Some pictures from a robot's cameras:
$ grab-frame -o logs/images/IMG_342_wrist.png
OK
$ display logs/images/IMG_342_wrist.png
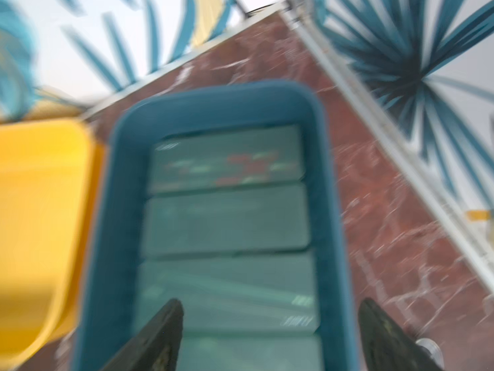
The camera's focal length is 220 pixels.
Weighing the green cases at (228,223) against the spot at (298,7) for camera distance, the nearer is the green cases at (228,223).
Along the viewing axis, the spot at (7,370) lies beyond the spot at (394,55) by 0.047 m.
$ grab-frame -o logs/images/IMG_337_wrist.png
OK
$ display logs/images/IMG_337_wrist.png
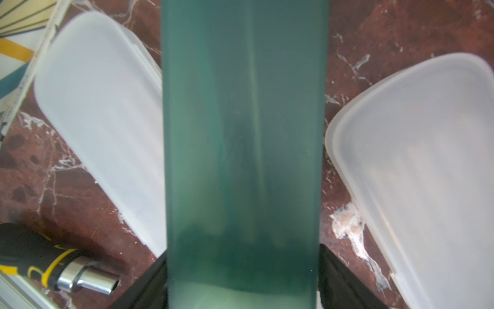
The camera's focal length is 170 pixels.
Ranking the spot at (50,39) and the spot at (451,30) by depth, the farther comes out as the spot at (50,39).
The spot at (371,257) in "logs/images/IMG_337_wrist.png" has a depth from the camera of 0.116 m.
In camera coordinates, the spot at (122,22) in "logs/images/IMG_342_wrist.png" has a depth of 0.350 m.
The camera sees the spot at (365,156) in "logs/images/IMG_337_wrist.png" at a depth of 0.102 m.
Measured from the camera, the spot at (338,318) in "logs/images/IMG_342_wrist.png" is 0.188 m away.
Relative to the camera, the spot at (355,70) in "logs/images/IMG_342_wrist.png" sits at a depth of 0.359 m.
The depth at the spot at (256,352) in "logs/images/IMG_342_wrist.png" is 0.229 m.
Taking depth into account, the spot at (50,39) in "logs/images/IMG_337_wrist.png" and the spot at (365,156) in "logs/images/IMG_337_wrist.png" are 0.220 m apart.
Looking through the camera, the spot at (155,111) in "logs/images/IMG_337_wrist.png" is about 0.115 m away.
